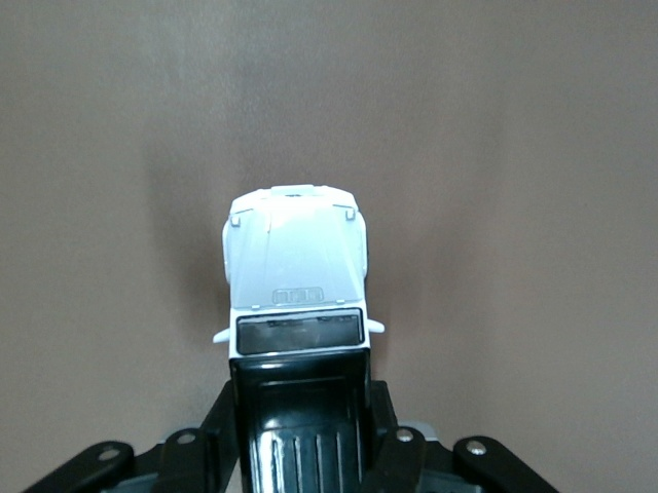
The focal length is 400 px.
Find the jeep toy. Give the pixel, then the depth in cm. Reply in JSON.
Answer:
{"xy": [296, 262], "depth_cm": 13.0}

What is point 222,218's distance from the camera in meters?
0.162

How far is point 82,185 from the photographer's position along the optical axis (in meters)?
0.155

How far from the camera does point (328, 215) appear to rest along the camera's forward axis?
0.437 feet

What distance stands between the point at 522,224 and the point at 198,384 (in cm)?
15.7

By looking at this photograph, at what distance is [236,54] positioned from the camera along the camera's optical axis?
0.508 ft

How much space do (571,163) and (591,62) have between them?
44mm

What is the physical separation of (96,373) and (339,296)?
0.112 m

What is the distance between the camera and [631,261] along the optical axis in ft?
0.602

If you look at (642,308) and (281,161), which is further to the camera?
(642,308)

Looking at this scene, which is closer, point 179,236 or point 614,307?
point 179,236

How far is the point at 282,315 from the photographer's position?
0.127 meters

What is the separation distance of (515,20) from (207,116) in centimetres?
13.3

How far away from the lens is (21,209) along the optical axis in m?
0.153

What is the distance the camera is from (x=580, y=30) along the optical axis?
16.8cm

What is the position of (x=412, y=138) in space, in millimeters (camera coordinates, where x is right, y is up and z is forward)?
(34, 47, 166)

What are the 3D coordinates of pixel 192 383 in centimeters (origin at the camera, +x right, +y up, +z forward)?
(-5.9, -5.7, 16.9)

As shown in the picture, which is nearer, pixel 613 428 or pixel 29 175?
pixel 29 175
